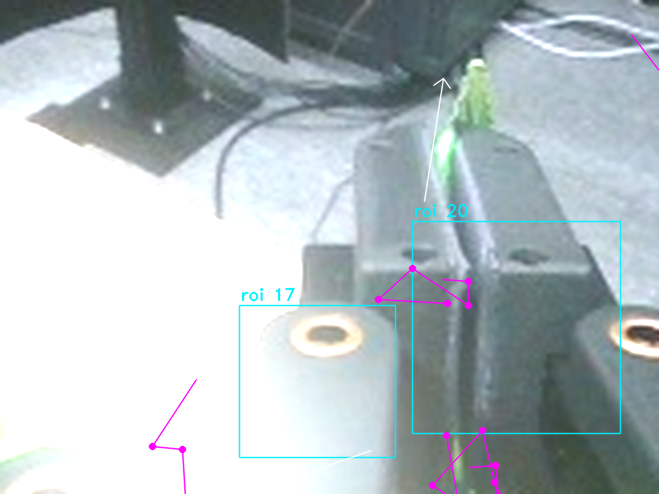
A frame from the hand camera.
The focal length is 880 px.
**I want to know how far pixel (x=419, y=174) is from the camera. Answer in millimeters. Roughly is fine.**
99 mm

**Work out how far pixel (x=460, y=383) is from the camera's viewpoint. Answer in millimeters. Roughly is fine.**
86 mm

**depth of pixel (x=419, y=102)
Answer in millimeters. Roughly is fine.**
1745 mm

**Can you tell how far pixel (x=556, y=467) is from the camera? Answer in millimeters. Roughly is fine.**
81 mm

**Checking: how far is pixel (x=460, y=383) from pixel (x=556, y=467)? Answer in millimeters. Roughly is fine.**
12 mm

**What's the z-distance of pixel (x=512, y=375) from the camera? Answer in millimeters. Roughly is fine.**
82 mm

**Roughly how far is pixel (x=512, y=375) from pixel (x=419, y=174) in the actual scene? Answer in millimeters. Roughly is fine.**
27 mm

